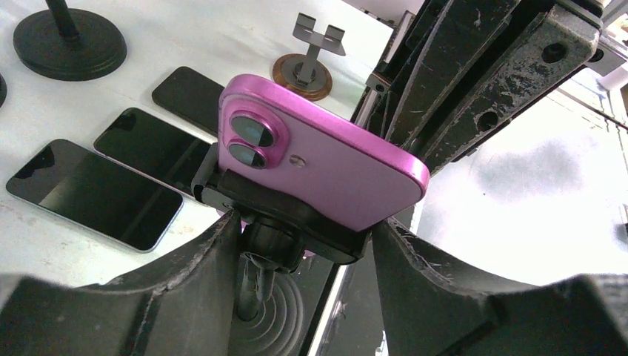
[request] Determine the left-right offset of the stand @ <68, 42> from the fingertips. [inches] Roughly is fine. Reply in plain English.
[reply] To line the gripper up with the stand @ <68, 42>, it needs to move 12 inches to the left.
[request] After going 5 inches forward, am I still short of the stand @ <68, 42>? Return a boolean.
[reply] True
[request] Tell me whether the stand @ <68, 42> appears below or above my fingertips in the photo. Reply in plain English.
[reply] The stand @ <68, 42> appears above the fingertips in the photo.
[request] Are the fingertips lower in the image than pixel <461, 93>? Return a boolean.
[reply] True.
